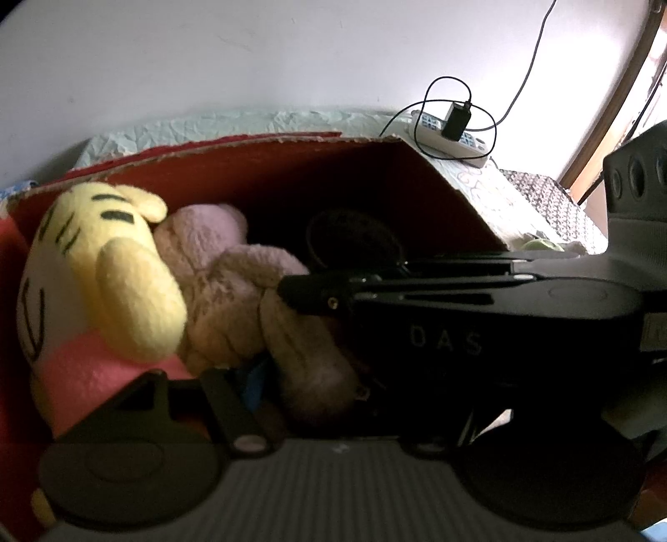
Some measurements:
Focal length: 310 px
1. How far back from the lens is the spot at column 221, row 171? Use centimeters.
16.8 centimeters or so.
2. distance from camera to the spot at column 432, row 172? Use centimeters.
Looks like 19.7 centimeters.
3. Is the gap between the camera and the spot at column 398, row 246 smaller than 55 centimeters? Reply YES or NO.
YES
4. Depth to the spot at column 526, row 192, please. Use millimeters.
That's 849 millimeters.
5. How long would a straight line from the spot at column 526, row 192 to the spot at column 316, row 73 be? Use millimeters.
Around 750 millimeters.
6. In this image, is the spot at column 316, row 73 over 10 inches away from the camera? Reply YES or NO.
YES
